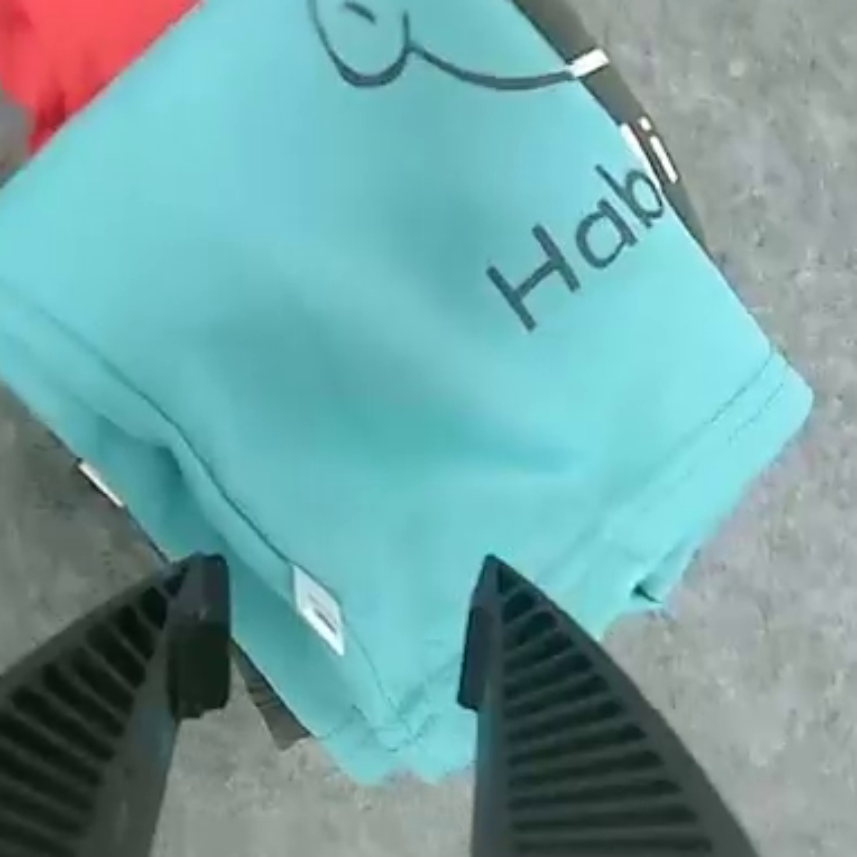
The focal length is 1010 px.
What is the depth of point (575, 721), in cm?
9.9
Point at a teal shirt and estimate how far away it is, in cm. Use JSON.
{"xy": [348, 288], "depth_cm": 19.7}
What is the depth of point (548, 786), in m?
0.091
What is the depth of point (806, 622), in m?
0.329
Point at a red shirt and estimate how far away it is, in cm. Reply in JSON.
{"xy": [113, 7], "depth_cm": 22.2}
